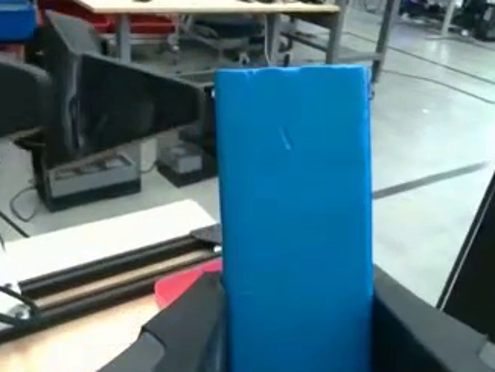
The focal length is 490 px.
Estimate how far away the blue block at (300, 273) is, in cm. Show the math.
Physical size ≈ 2.9 cm
Edge pixels: (224, 277), (370, 271)
Size in the image = √((370 - 224)² + (277 - 271)²) = 146 px
Depth = focal length · physical size / size in the image = 490 · 2.9 / 146 = 9.7 cm
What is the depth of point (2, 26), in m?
3.558
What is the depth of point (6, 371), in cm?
50.8
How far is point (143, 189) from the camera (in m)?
2.586
